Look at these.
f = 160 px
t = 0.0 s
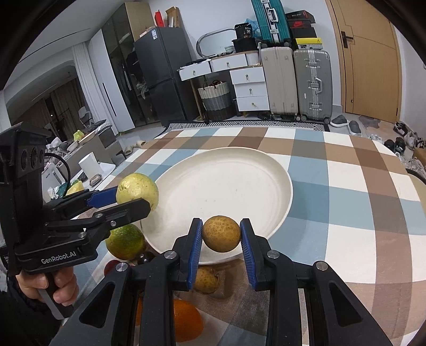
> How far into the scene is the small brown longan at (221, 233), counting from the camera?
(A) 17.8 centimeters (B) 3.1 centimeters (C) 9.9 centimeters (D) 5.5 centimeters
C
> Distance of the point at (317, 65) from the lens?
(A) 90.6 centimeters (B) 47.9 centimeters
A
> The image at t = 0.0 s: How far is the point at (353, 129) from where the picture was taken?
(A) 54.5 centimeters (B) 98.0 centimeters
B
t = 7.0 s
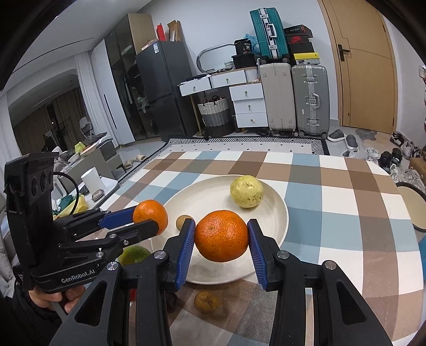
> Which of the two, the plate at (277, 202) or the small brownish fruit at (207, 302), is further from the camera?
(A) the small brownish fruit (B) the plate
B
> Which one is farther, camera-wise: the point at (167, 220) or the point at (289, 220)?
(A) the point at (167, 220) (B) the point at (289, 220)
B
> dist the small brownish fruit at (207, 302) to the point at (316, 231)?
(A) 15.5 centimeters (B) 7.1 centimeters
A
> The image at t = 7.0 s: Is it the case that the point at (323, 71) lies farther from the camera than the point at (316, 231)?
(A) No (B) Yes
B
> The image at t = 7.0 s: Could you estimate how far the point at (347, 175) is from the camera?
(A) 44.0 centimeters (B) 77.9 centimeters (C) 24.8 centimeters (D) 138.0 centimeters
C
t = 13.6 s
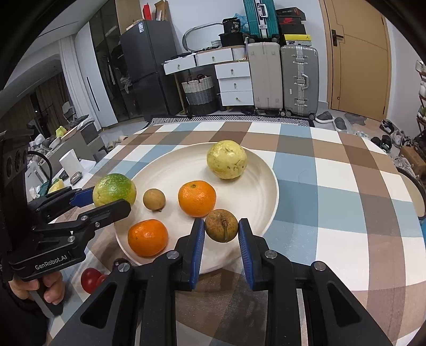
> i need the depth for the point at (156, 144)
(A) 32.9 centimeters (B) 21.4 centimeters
A
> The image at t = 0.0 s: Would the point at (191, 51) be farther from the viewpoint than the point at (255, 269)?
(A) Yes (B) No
A
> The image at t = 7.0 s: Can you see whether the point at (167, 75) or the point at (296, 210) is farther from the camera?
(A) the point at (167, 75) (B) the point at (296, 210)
A
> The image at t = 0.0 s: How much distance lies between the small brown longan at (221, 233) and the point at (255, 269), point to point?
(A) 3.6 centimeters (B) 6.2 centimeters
A
